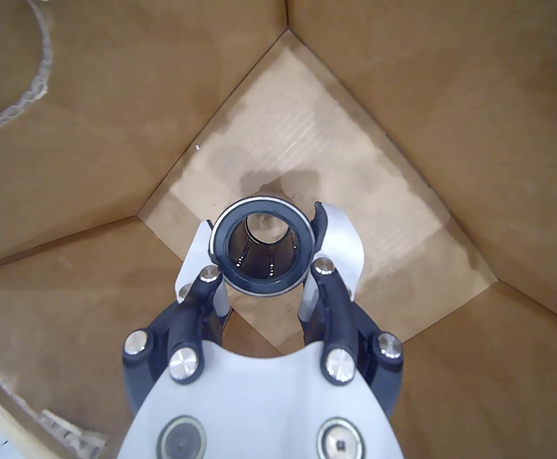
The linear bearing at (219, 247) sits 10 centimeters from the camera.
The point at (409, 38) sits 8 centimeters from the camera.
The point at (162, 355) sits 7 centimeters from the camera.
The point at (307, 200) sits 18 centimeters from the camera.
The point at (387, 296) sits 19 centimeters from the camera.
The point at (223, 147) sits 18 centimeters from the camera.
